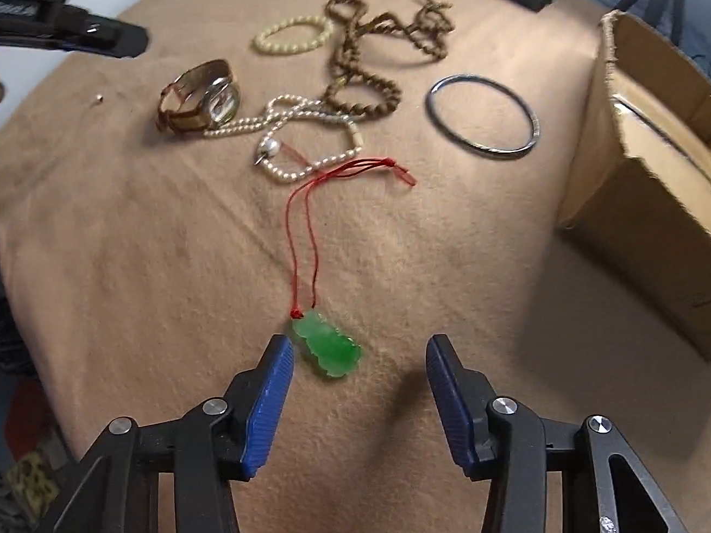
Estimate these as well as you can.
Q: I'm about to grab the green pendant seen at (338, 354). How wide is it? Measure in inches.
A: 0.6
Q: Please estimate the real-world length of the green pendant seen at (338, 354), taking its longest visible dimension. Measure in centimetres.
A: 2.9
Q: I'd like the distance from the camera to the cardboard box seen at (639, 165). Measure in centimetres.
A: 8.3
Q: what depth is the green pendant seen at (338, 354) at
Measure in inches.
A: 5.0
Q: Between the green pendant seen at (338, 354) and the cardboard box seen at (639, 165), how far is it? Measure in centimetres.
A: 13.5
